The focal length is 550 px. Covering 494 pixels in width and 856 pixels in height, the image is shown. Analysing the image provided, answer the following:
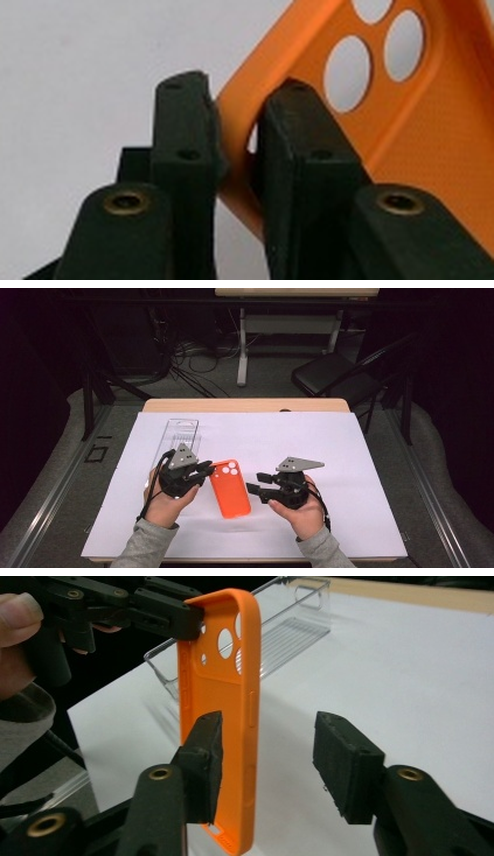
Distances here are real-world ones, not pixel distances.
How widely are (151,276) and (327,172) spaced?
2.9cm

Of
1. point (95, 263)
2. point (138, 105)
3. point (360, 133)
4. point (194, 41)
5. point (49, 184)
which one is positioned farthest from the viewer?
point (194, 41)

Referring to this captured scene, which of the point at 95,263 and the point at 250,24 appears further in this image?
the point at 250,24

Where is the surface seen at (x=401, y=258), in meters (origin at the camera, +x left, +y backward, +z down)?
(-0.017, -0.064, 0.013)

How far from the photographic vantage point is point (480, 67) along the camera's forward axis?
0.136 metres

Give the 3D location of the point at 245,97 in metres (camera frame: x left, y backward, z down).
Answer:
(0.000, -0.100, -0.008)

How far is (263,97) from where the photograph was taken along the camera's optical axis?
0.100 m

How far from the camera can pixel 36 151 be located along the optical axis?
10.92 inches

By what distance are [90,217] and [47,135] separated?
23.0 centimetres

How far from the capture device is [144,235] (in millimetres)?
68

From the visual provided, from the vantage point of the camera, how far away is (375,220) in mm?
71

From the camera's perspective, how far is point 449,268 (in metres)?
0.063

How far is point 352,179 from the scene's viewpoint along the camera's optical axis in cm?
7.8

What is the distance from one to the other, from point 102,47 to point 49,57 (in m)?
0.032

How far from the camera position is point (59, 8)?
0.335 m

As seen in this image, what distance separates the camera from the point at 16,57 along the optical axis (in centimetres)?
31.2

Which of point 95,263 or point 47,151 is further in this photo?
point 47,151

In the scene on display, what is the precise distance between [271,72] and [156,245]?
4.5cm

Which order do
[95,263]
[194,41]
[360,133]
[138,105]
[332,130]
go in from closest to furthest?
[95,263], [332,130], [360,133], [138,105], [194,41]

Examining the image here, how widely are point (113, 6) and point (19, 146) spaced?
0.111m

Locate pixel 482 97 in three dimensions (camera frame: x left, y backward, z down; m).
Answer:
(-0.059, -0.144, -0.011)

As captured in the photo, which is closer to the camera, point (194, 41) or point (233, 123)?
point (233, 123)

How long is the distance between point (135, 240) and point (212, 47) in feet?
0.859
